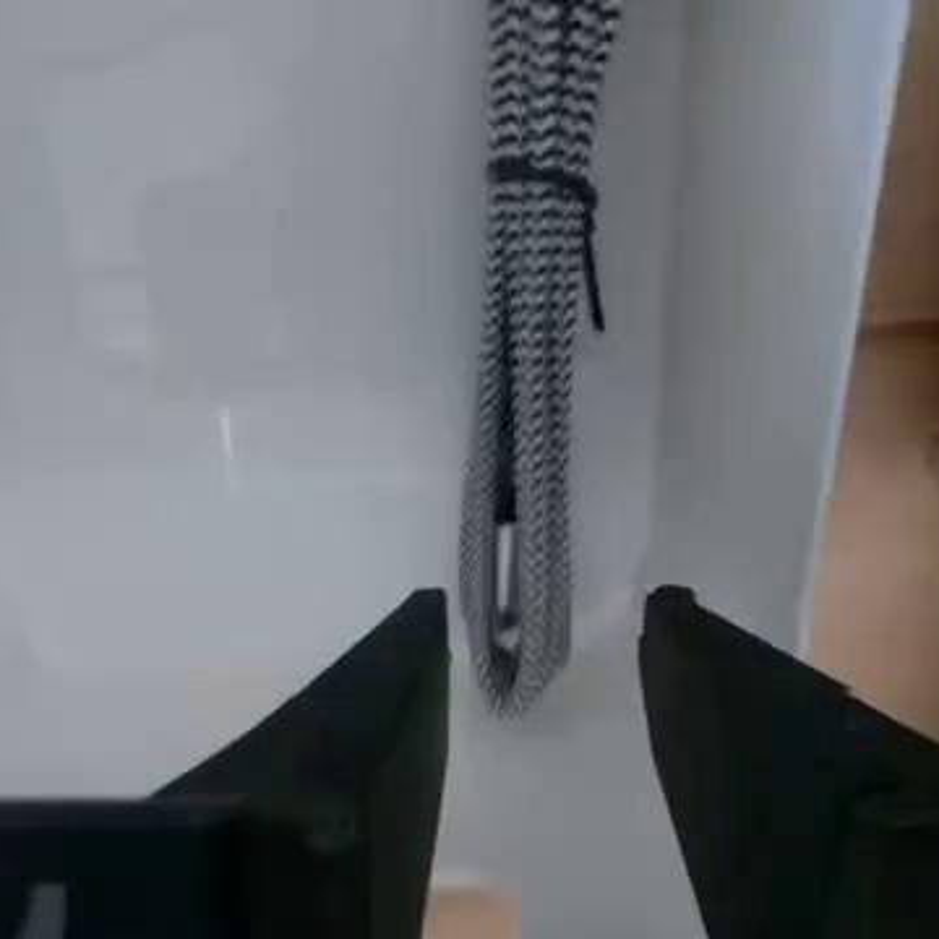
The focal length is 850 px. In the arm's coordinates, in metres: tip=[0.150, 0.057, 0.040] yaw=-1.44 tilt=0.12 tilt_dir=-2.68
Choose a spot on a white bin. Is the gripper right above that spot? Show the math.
White bin: pixel (66, 233)
Where the gripper would land: (530, 495)
Gap right in the picture ≈ -0.073 m
Gap up in the picture ≈ 0.040 m
Picture right, in the arm's axes = (cos(yaw), sin(yaw)) = (cos(-1.44), sin(-1.44)) = (0.130, -0.991)
Picture up, in the arm's axes = (-sin(yaw), cos(yaw)) = (0.991, 0.130)
Move = gap right * picture right + gap up * picture up = -0.073 * (0.130, -0.991) + 0.040 * (0.991, 0.130) = (0.030, 0.078) m
Goal = tip + move = (0.150, 0.057) + (0.030, 0.078) = (0.180, 0.135) m
Length of the move = sqrt(0.030^2 + 0.078^2) = 0.084 m
Lined up (within 0.02 m)? 0.084 >= 0.02, so no
